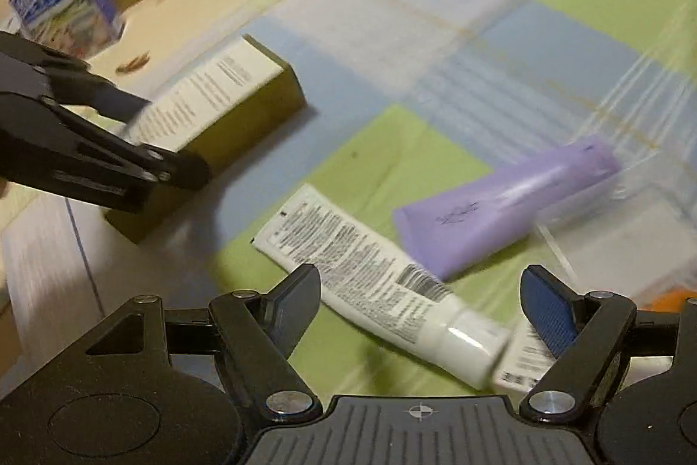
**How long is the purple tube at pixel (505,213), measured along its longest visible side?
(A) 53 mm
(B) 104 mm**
B

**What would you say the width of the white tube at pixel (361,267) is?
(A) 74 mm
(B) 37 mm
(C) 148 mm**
B

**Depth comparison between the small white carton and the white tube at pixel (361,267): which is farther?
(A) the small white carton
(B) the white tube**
B

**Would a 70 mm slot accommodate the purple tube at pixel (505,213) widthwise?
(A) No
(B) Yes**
B

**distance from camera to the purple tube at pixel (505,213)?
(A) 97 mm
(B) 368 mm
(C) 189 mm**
C

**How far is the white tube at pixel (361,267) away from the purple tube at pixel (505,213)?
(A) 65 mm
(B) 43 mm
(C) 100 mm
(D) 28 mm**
A

